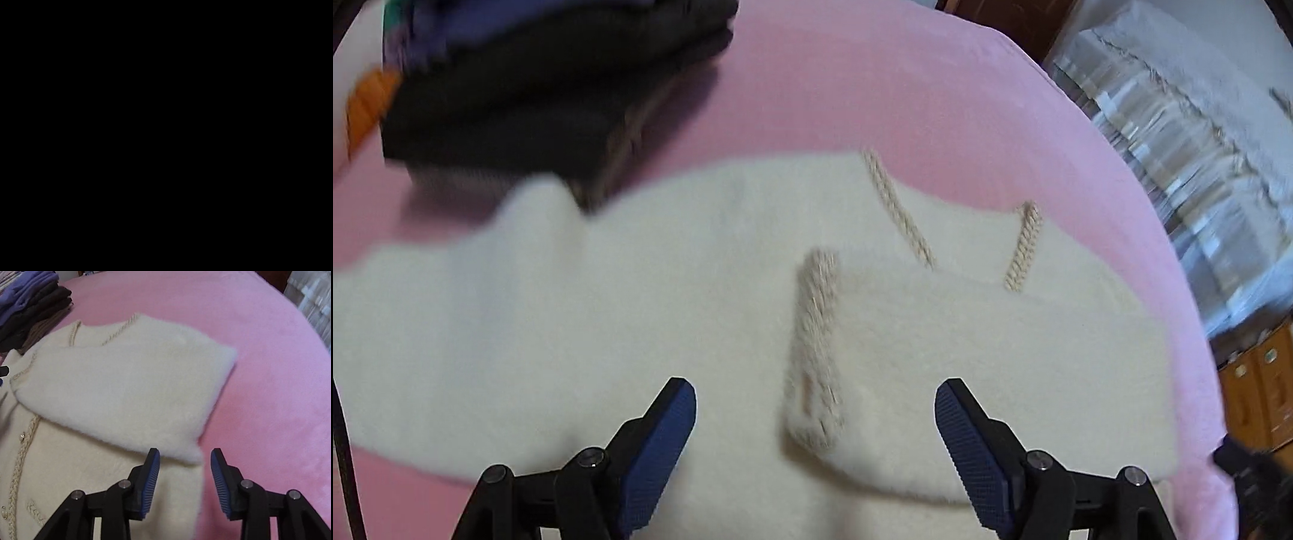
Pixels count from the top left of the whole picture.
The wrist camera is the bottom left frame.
| more remote of the spot at pixel 278,448 and the spot at pixel 302,516 | The spot at pixel 278,448 |
| farther of the spot at pixel 63,380 and the spot at pixel 226,278 | The spot at pixel 226,278 |
| the spot at pixel 157,401 distance from lens | 19.9 centimetres |
| closest to lens, the spot at pixel 231,478 or the spot at pixel 238,281 | The spot at pixel 231,478 |
| the spot at pixel 231,478 / the spot at pixel 302,516 distance | 4.6 centimetres |
| 3D dist the spot at pixel 226,278 to the spot at pixel 157,401 | 78.5 centimetres |
| distance between the spot at pixel 278,448 and the spot at pixel 238,281 | 80.3 centimetres |
